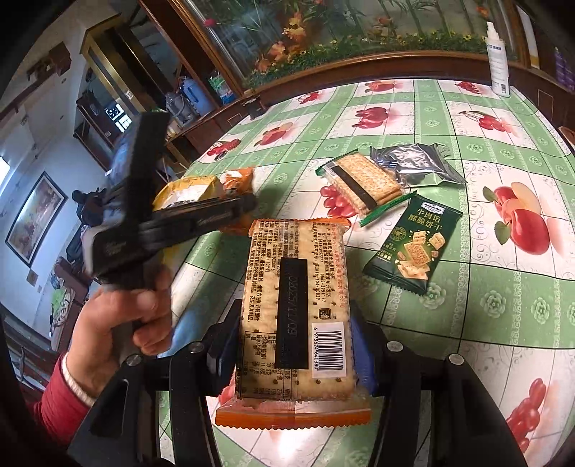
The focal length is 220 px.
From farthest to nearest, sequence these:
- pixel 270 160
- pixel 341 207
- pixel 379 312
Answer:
pixel 270 160 > pixel 341 207 > pixel 379 312

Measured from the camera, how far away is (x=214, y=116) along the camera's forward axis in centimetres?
128.6

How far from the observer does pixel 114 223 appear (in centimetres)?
10.0

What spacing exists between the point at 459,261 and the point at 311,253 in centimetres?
11.7

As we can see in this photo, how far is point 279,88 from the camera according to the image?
109.7cm

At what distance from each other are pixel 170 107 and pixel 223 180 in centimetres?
156.8

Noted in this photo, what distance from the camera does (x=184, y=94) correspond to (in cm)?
128.8

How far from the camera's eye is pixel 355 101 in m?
0.375

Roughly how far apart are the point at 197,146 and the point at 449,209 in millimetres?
1911

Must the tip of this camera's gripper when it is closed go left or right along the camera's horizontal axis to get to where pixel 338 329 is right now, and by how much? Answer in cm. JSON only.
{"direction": "right", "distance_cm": 2.0}

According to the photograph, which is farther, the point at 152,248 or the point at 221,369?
the point at 152,248

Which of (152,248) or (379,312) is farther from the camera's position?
(379,312)

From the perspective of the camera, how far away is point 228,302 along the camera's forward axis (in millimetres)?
210

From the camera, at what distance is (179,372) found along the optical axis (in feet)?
0.192

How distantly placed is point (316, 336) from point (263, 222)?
0.077 meters

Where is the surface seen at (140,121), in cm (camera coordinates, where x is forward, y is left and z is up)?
(10.1, 10.0, 8.2)

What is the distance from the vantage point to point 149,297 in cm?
11.8

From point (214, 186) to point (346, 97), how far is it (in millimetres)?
360

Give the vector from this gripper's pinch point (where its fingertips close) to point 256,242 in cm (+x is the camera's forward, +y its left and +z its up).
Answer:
(0.0, 2.3, 4.0)

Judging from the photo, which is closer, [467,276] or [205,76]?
[467,276]

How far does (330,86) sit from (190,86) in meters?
1.054

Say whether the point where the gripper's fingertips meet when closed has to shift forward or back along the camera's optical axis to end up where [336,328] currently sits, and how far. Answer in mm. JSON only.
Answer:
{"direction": "back", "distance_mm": 31}

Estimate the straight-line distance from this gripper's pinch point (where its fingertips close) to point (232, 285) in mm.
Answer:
112

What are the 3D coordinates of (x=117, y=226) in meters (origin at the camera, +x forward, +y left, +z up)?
(0.100, 0.104, 0.013)

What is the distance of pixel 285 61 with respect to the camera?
0.960m

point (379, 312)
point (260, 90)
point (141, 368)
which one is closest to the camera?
point (141, 368)

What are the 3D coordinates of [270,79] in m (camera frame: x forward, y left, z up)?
(1.090, 0.148, 1.059)
